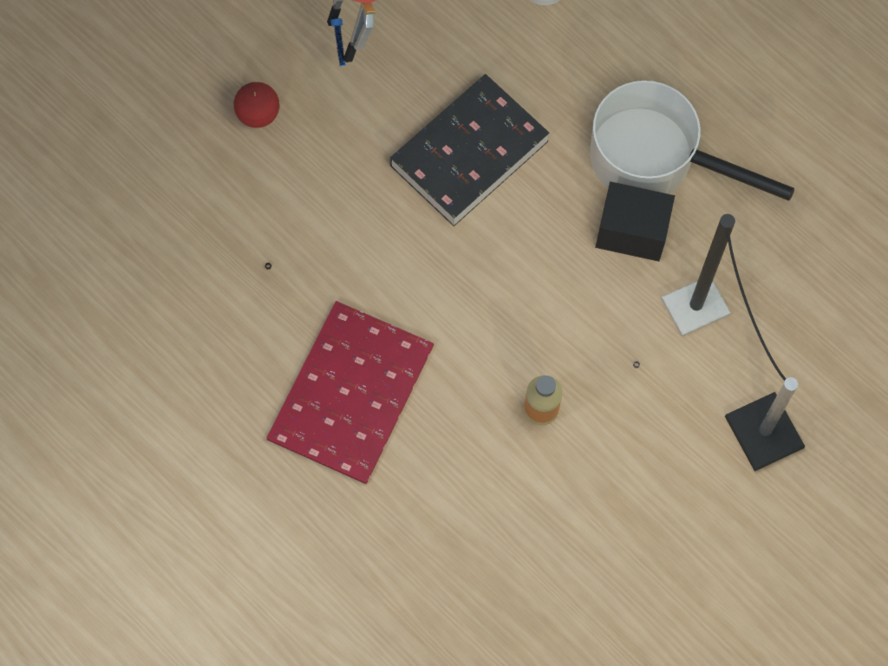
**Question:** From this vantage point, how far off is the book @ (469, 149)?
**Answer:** 10.9 feet

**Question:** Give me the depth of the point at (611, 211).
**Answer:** 10.6 feet

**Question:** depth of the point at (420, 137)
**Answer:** 10.9 feet

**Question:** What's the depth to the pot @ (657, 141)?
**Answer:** 11.1 feet

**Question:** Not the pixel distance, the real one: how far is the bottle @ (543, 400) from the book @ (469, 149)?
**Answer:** 1.5 feet

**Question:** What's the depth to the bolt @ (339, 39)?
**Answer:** 10.9 feet

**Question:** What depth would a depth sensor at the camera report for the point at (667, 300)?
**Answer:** 10.7 feet

